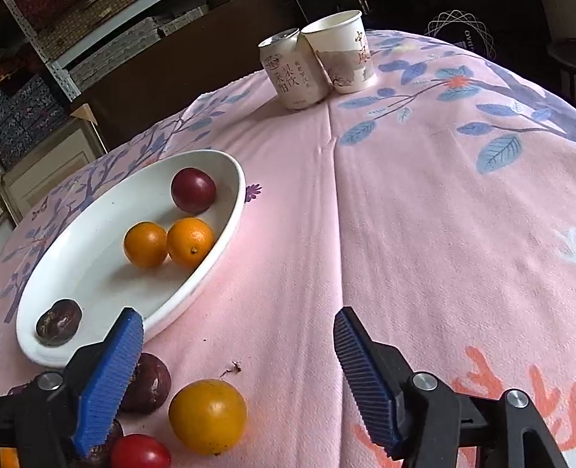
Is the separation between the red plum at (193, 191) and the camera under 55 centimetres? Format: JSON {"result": true}
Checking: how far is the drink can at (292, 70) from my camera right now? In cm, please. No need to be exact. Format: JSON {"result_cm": 36}
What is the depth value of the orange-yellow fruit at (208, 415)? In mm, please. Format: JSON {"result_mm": 133}
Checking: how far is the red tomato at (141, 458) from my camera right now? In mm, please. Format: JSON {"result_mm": 131}
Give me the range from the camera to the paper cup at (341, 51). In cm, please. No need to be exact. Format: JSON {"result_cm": 33}
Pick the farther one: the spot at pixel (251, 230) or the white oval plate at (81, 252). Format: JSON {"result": "white oval plate at (81, 252)"}
